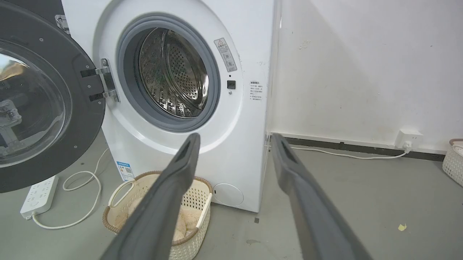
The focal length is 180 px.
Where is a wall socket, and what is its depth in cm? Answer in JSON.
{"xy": [409, 135], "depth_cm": 85.8}
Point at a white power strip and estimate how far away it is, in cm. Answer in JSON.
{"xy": [37, 203], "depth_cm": 68.7}
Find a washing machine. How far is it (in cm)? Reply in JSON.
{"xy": [123, 90], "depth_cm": 58.0}
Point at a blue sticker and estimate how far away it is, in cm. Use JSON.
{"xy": [124, 168], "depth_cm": 74.5}
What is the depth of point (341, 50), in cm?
79.4
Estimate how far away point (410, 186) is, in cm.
74.4
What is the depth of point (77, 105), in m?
0.508
